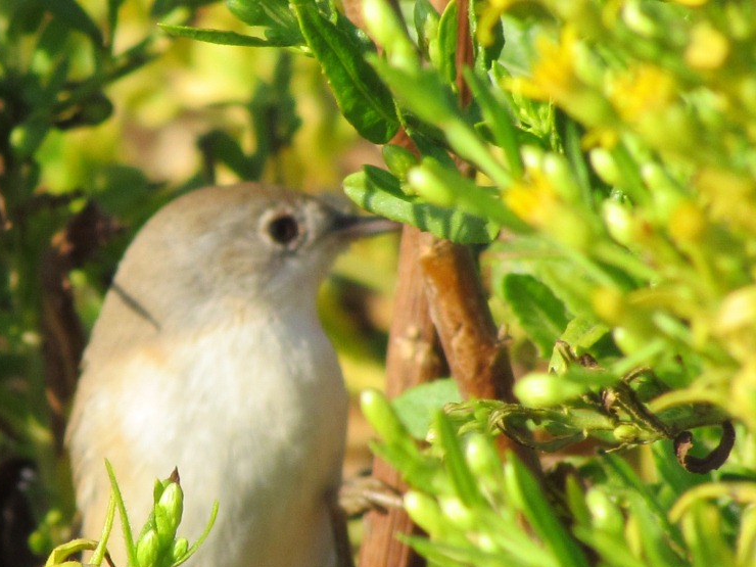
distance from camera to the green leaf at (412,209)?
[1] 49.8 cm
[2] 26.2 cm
[2]
